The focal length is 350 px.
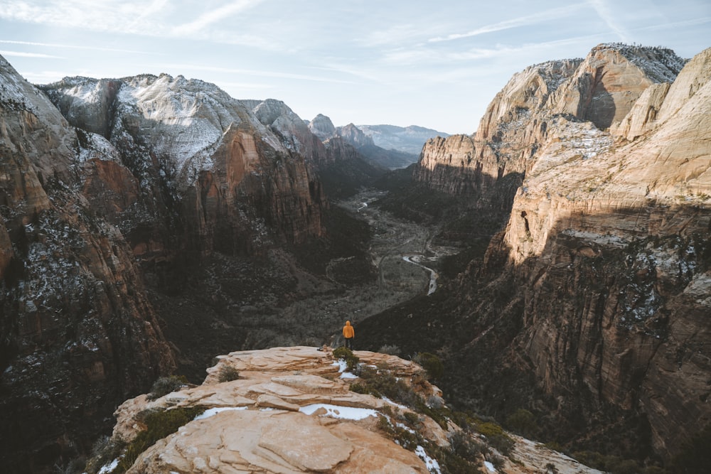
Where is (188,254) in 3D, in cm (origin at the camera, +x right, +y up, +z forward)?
(-2522, -268, 5309)

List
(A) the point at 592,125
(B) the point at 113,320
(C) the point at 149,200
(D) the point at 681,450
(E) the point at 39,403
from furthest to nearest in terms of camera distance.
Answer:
(C) the point at 149,200
(A) the point at 592,125
(B) the point at 113,320
(E) the point at 39,403
(D) the point at 681,450

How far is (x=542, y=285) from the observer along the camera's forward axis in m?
29.1

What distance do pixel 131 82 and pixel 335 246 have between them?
1969 inches

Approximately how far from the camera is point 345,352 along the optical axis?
17.6 metres

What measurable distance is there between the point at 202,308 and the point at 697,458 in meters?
46.5

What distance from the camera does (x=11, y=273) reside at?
21766 mm

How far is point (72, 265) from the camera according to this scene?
23828 mm

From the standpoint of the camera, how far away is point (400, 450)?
10.2 meters

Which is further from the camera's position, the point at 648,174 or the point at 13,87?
the point at 13,87

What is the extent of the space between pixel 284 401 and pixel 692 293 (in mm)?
20496

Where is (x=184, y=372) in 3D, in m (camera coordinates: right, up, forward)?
(-14.59, -11.59, 30.08)

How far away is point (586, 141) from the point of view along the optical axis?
3441 centimetres

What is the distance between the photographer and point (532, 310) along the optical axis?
98.3 ft

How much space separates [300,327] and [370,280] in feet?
66.0

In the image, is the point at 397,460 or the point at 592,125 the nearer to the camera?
the point at 397,460

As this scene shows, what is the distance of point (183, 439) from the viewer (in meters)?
9.91

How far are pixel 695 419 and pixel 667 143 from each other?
52.6 feet

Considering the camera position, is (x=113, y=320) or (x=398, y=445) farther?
(x=113, y=320)

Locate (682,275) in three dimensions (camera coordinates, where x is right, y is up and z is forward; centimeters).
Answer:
(1803, -211, 1941)

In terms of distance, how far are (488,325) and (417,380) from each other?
19762 millimetres

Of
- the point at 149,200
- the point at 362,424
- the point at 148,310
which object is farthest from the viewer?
the point at 149,200

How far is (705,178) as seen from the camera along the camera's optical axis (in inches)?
786
